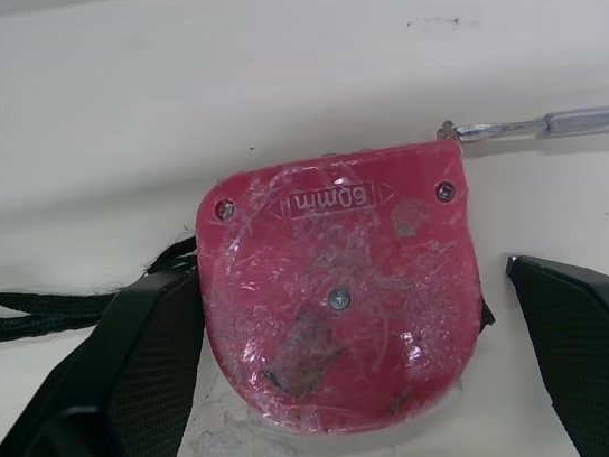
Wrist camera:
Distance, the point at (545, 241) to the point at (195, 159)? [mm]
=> 85 millimetres
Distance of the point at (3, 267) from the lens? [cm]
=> It's 10.5 centimetres away.
